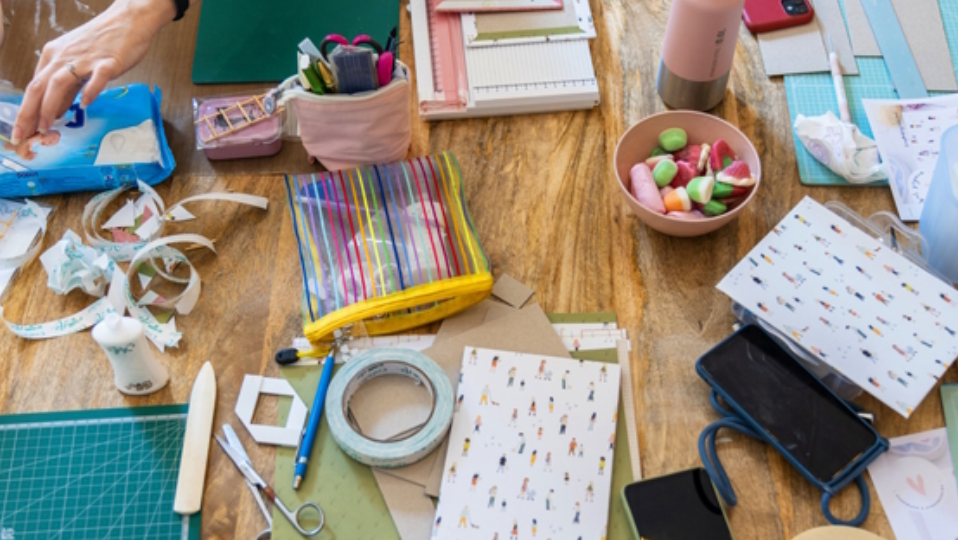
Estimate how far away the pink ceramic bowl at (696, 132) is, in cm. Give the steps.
Edges: (614, 168), (761, 168)
Real size across the view ≈ 18.7 cm
Size in the image = 761 - 614 = 147 px
Focal length ≈ 940 px
Distance = focal length * real size / size in the image = 940 * 18.7 / 147 = 119.6 cm
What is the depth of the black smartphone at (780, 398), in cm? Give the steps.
Edges: (719, 342), (855, 467)
Real size across the view ≈ 20.4 cm
Size in the image = sqrt((855 - 719)^2 + (467 - 342)^2) = 185 px
Distance = focal length * real size / size in the image = 940 * 20.4 / 185 = 103.7 cm
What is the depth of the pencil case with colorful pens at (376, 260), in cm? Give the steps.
Edges: (301, 304), (492, 275)
Real size across the view ≈ 23.6 cm
Size in the image = sqrt((492 - 301)^2 + (304 - 275)^2) = 193 px
Distance = focal length * real size / size in the image = 940 * 23.6 / 193 = 114.9 cm
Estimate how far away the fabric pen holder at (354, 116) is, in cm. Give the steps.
Edges: (281, 103), (406, 72)
Real size across the view ≈ 16.2 cm
Size in the image = sqrt((406 - 281)^2 + (103 - 72)^2) = 129 px
Distance = focal length * real size / size in the image = 940 * 16.2 / 129 = 118.0 cm
